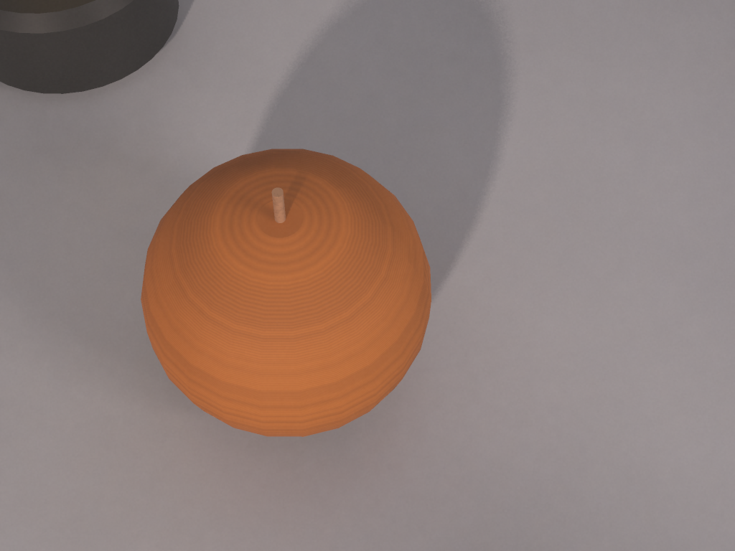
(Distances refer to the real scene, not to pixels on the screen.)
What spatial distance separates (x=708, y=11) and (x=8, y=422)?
26.0 centimetres

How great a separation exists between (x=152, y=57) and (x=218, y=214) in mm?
123

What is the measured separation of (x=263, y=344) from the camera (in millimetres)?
237

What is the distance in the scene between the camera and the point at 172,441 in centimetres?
28.5

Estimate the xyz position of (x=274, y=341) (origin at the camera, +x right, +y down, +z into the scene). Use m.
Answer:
(-0.020, 0.015, 0.237)

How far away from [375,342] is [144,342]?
0.08 metres

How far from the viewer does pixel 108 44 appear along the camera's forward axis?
32.9cm

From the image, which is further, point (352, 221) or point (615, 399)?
point (615, 399)

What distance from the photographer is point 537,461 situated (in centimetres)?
28.3

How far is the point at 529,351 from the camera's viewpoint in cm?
29.9

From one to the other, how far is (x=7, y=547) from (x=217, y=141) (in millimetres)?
135

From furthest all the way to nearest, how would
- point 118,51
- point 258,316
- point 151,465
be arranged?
point 118,51 > point 151,465 > point 258,316

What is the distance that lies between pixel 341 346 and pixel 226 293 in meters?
0.03

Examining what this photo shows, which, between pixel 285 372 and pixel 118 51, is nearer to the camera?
pixel 285 372

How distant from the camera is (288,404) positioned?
0.24 meters

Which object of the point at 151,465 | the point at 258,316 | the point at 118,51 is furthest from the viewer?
the point at 118,51

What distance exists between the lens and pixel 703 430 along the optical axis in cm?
28.8

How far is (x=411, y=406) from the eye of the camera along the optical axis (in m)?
0.29

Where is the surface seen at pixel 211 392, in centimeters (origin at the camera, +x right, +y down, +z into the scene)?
(-3.6, 2.7, 24.8)

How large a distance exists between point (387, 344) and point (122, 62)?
14.7cm

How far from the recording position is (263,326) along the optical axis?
0.24 meters

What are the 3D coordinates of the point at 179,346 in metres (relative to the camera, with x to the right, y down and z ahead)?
(-0.043, 0.016, 0.246)

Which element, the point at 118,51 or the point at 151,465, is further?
the point at 118,51
